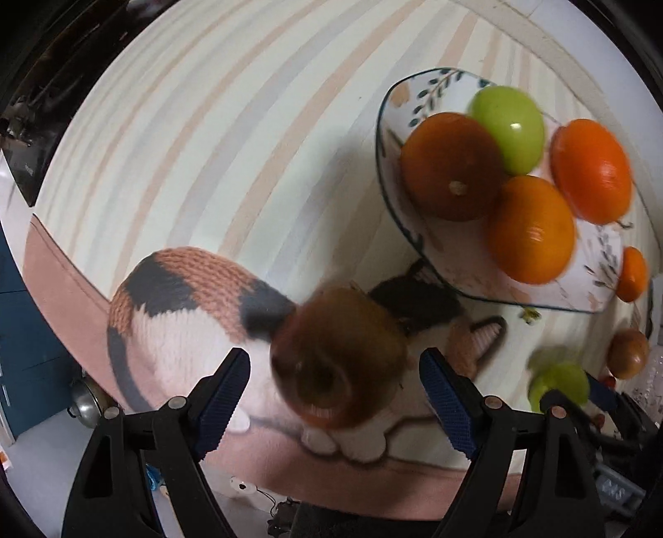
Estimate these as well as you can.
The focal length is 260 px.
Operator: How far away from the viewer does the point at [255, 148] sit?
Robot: About 5.4 in.
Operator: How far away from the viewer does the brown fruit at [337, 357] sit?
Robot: About 3.5 in.
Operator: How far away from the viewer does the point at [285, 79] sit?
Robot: About 5.4 in.
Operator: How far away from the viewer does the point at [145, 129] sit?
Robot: About 5.2 in.
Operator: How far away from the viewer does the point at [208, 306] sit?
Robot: About 5.5 in.
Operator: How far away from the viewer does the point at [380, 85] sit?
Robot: About 5.5 in.
